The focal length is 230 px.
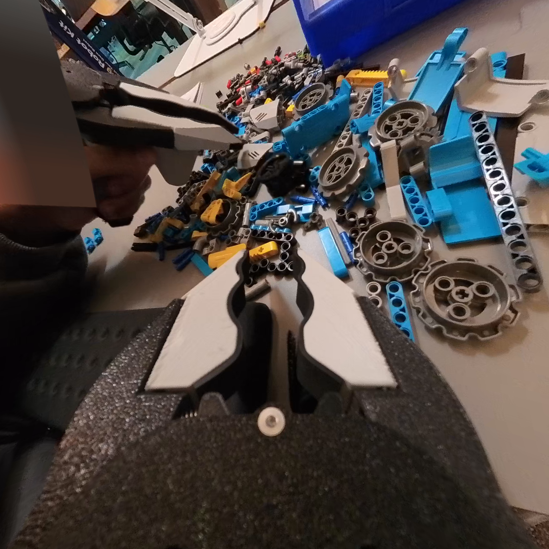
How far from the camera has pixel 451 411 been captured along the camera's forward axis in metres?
0.057

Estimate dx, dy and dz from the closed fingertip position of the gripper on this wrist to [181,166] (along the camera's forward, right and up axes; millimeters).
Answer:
(61, -85, 85)

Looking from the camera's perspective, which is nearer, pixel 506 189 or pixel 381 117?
pixel 506 189

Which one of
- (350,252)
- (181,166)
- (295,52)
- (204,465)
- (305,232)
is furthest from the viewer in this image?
(295,52)

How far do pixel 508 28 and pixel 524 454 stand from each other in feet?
0.862

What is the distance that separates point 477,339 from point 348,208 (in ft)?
0.335

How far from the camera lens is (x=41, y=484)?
0.172 meters

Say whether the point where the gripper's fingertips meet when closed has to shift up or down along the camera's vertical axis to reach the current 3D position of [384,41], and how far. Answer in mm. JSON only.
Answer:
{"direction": "up", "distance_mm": 205}

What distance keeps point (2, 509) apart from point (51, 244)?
0.715 feet

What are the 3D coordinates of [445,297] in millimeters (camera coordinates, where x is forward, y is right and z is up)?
(113, 84, -11)

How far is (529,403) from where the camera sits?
0.298 feet

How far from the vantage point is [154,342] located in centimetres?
7.5

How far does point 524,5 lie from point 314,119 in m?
0.162

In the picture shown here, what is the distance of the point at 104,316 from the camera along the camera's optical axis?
221mm

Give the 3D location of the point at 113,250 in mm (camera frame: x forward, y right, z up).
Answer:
(304, -213, 31)

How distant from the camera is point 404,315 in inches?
4.56

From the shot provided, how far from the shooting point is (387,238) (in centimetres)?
13.1

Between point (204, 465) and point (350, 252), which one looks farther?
point (350, 252)

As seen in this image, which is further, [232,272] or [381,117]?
[381,117]

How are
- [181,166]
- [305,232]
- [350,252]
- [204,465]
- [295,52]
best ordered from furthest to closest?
[295,52]
[181,166]
[305,232]
[350,252]
[204,465]

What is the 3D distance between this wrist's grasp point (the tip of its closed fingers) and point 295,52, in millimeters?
298

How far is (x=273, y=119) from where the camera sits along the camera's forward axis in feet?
0.753

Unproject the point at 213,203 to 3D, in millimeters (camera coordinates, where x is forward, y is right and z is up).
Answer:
(212, -57, 65)

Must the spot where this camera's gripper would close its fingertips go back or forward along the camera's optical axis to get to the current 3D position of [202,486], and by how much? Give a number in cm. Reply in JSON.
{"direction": "back", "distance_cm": 11.0}

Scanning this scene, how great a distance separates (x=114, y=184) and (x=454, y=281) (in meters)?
0.260

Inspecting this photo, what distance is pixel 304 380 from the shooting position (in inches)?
2.98

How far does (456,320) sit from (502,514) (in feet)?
0.254
